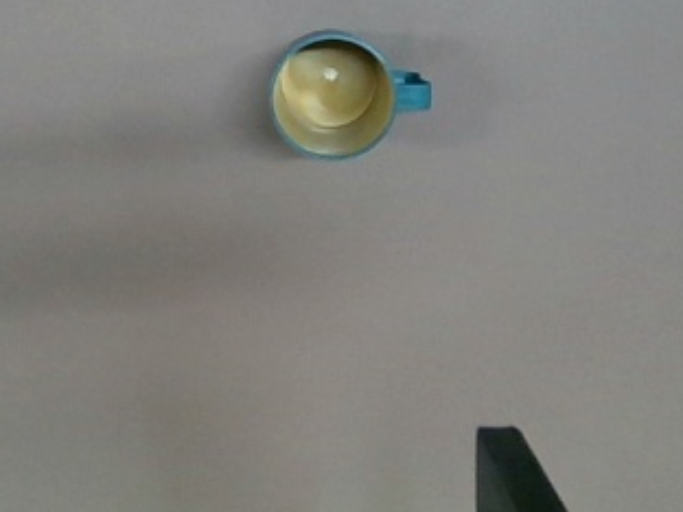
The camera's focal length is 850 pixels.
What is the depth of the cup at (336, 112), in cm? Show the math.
Actual size ≈ 9.2 cm
Endpoints: (309, 156), (375, 50)
Apparent size = √((375 - 309)² + (156 - 50)²) = 125 px
Distance from the camera = focal length · actual size / apparent size = 850 · 9.2 / 125 = 62.6 cm
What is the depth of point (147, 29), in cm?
63.8
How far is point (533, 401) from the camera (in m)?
0.682
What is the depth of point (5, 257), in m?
0.680
